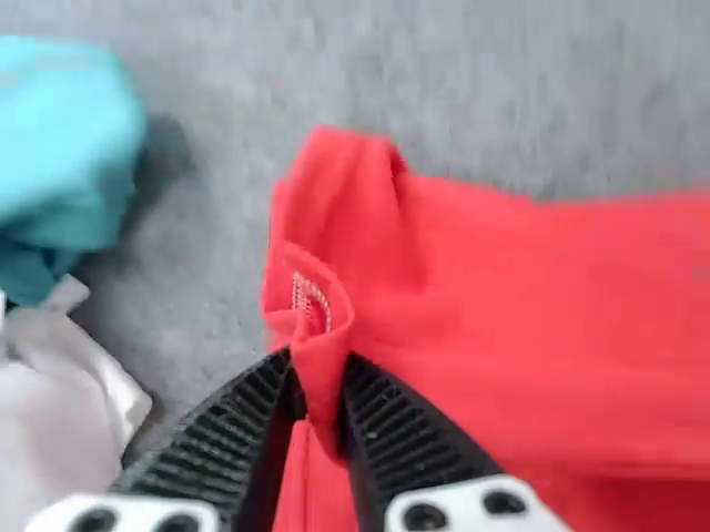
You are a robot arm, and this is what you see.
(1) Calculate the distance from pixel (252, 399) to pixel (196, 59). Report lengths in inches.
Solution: 6.8 in
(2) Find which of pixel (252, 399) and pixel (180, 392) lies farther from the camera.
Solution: Pixel (180, 392)
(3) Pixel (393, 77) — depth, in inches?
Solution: 8.5 in
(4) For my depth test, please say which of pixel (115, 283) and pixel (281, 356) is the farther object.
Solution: Pixel (115, 283)
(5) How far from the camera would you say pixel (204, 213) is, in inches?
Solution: 8.6 in
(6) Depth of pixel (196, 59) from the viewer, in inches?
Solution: 8.7 in
